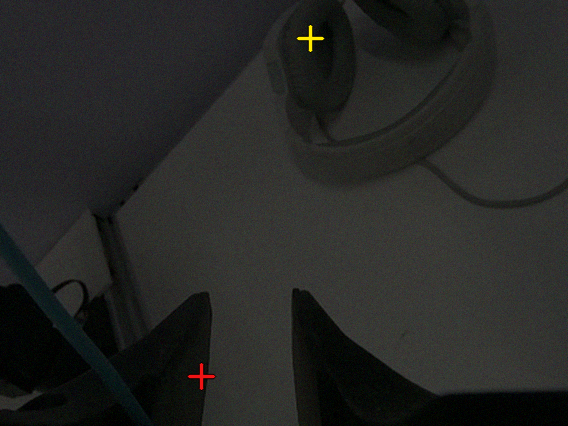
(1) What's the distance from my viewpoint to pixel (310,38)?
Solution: 44.8 centimetres
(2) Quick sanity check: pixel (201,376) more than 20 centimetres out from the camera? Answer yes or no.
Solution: no
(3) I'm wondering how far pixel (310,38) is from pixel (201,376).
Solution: 37.6 centimetres
